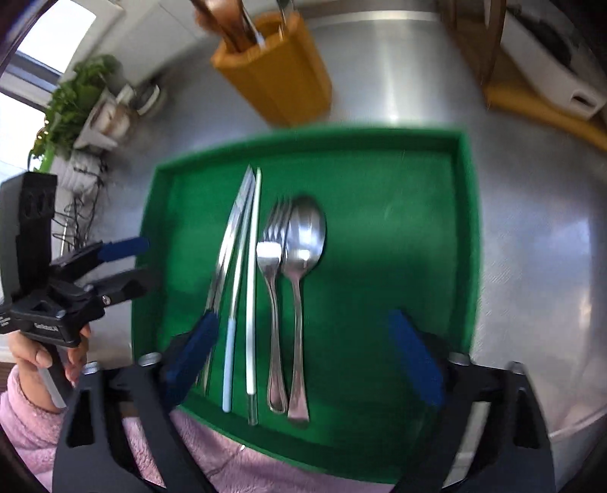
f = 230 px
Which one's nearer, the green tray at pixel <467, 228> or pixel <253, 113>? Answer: green tray at pixel <467, 228>
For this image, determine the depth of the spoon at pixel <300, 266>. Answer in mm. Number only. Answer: 168
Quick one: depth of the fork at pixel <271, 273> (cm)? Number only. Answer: 17.4
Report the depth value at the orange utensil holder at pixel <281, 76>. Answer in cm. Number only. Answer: 15.2
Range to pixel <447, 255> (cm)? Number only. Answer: 14.3
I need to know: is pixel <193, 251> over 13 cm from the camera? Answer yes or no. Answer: yes
